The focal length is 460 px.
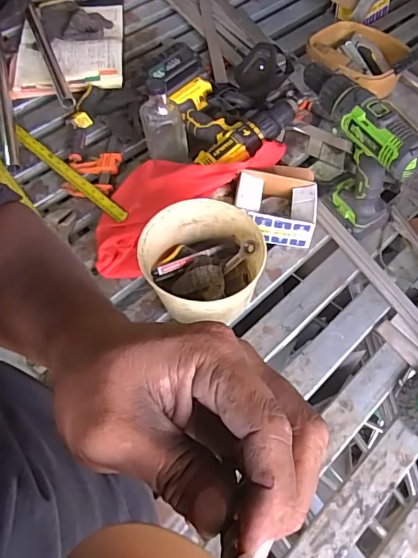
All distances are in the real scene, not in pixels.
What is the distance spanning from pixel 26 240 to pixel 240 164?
16.76 inches

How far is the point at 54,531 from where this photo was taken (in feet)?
1.094

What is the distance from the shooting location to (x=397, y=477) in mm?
593

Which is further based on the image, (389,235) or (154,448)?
(389,235)

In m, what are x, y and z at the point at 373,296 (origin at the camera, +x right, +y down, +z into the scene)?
(0.259, 0.022, 0.697)

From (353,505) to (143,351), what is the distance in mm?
484

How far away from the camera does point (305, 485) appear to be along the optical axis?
0.656 feet

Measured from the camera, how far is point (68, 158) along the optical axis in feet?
2.734

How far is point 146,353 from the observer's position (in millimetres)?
221

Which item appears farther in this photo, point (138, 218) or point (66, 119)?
point (66, 119)

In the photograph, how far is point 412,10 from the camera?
37.87 inches

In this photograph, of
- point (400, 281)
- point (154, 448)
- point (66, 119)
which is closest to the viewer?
point (154, 448)

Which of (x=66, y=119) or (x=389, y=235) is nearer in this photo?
(x=389, y=235)

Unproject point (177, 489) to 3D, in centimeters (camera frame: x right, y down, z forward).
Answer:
(-1.1, 8.6, 21.1)

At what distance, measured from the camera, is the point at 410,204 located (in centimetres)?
76.4

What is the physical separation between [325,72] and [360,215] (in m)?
0.224

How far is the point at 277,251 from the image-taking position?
74.9 centimetres

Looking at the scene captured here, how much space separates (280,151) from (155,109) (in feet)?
0.713

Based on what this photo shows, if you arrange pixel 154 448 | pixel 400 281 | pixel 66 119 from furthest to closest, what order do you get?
pixel 66 119 > pixel 400 281 > pixel 154 448

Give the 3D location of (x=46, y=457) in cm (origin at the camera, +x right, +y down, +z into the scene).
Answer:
(-11.4, 12.6, 38.0)

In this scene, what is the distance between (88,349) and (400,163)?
1.525 ft

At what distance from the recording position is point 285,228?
0.701m

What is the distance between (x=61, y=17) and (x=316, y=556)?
1.083 meters
